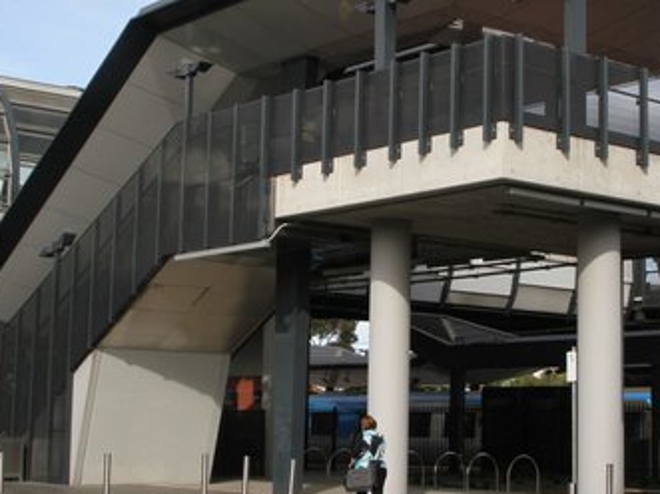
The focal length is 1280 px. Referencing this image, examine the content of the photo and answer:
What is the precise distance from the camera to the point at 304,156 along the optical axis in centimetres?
2108

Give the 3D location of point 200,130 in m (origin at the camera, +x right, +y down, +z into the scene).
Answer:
(-2.34, -2.12, 23.51)

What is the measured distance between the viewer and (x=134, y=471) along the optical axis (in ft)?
86.1

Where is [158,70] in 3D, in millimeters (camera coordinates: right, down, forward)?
(-3323, -3434, 25236)

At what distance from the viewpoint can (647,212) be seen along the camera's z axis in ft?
64.2

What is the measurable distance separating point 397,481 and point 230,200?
18.5 ft

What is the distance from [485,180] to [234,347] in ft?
35.6

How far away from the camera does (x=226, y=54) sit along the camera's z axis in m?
25.1

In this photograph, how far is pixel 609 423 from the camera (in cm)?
1947

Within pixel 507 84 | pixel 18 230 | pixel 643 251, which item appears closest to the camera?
pixel 507 84

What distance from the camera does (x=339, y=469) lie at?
3671 cm

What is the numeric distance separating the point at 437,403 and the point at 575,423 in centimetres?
2991

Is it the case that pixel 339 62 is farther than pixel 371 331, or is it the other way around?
pixel 339 62

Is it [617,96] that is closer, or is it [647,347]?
[617,96]

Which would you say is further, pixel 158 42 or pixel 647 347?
pixel 647 347

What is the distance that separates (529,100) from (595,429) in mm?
5226

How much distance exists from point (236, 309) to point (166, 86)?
4.65 m

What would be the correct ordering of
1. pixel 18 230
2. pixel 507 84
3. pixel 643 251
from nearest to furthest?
pixel 507 84 < pixel 643 251 < pixel 18 230

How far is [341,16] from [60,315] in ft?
29.8

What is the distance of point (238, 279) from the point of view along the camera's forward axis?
81.6 ft

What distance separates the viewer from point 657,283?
3307cm

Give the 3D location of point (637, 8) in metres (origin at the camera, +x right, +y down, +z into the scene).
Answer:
(5.67, -4.41, 23.40)

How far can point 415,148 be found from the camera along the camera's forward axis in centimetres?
1910
